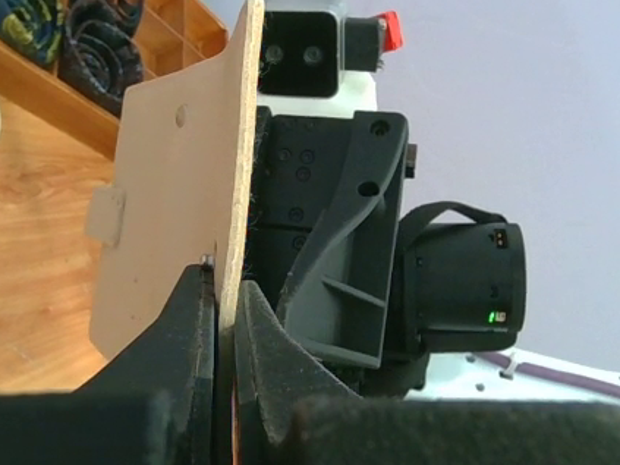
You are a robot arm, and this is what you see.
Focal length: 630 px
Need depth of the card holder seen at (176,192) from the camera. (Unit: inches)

6.7

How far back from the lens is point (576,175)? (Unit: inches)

31.3

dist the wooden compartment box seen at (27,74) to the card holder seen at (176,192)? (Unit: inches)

15.4

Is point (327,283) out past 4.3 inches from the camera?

Yes.

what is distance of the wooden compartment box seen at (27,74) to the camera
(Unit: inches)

19.2

